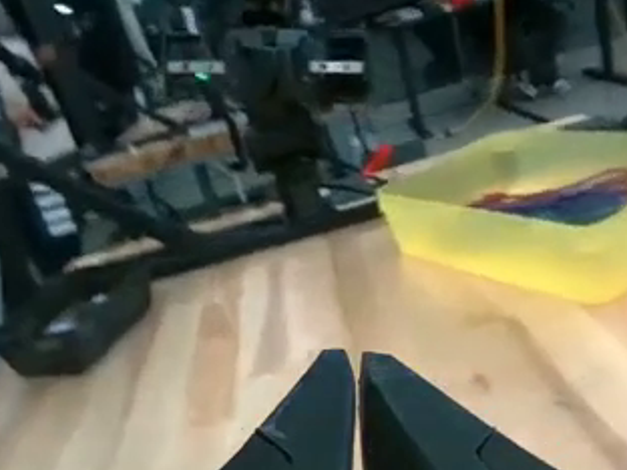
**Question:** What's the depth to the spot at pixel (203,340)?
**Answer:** 0.60 metres

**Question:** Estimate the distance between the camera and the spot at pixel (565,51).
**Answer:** 4.79 metres

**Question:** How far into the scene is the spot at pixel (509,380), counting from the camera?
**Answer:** 0.42 metres

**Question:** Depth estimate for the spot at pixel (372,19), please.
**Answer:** 4.39 metres

